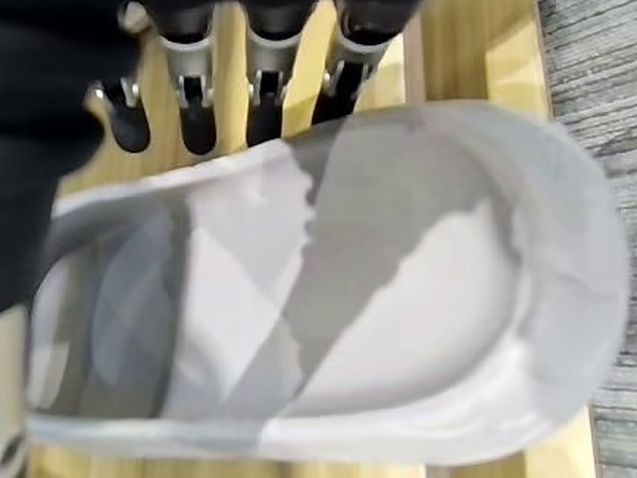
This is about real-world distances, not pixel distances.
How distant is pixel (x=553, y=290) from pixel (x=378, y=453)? 5.1 centimetres.
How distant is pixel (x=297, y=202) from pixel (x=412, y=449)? 6.8 centimetres.
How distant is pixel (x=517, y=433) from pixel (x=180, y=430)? 7.8 centimetres.
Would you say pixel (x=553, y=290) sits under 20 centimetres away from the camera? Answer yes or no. Yes.
